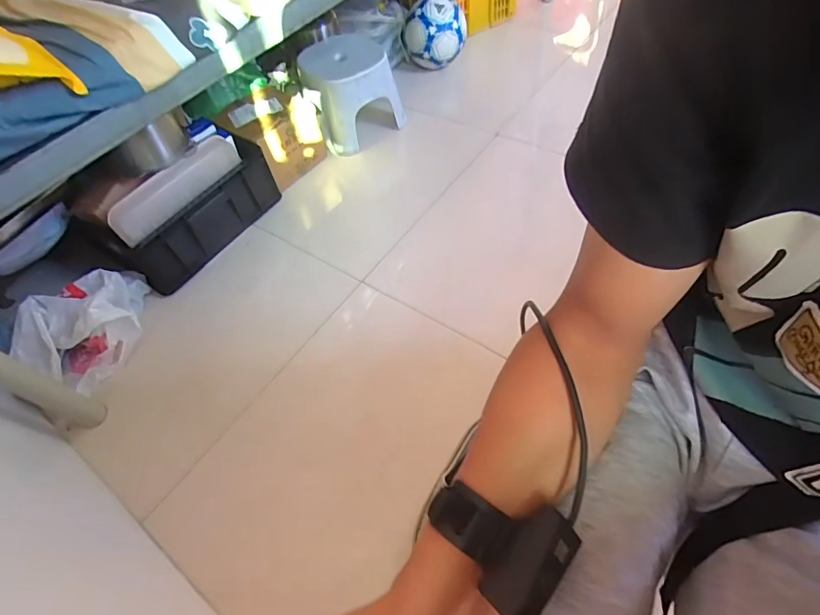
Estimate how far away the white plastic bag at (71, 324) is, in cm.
88.2
